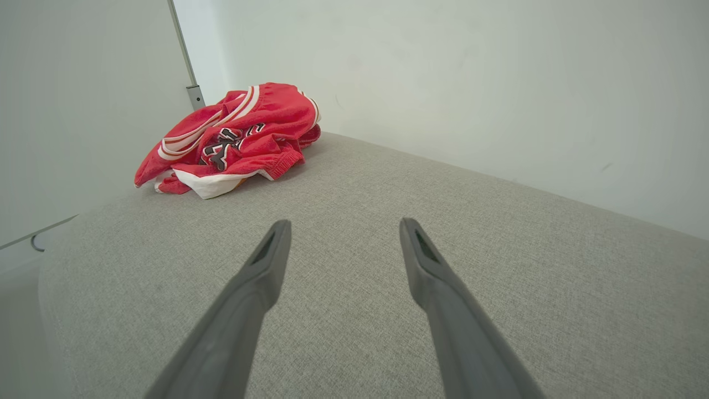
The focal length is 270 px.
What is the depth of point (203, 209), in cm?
33.0
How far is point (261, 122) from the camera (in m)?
0.370
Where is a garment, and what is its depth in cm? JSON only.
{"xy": [237, 138], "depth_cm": 36.4}
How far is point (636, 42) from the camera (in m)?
0.334
